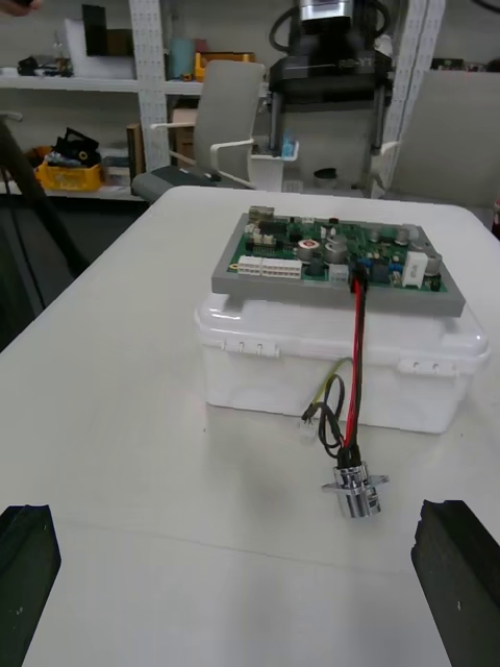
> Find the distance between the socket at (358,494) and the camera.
About 25.7 centimeters.
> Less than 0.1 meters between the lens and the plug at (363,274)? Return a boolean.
False
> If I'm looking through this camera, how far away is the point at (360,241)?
About 39.6 centimeters.
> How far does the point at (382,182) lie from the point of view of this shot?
About 177.1 centimeters.
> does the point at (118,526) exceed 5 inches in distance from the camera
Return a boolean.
True
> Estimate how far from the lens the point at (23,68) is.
About 243.1 centimeters.
